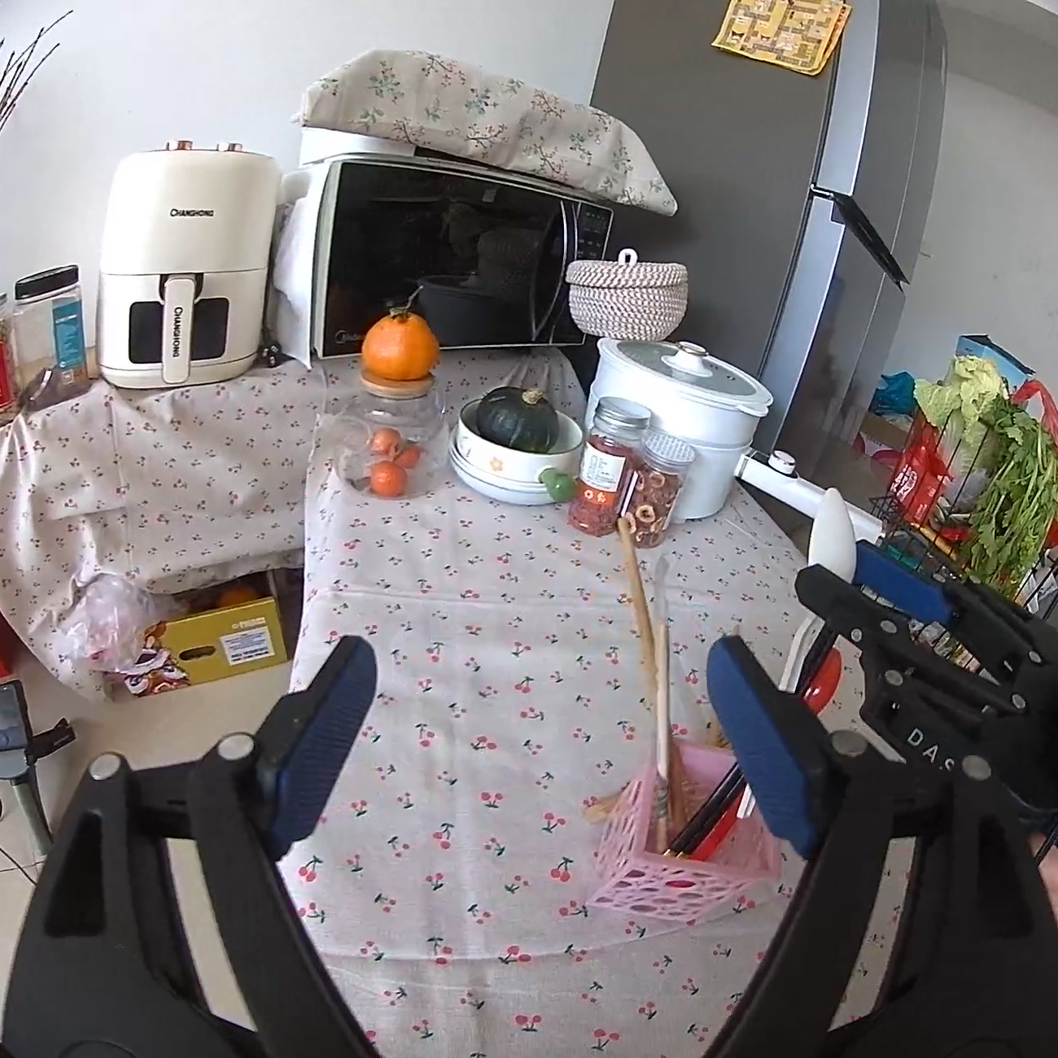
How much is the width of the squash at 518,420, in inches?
about 3.8 in
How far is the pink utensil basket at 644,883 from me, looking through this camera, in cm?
about 19.6 cm
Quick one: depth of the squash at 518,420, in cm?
about 55.5 cm
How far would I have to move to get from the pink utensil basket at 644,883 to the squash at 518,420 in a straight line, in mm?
about 467 mm
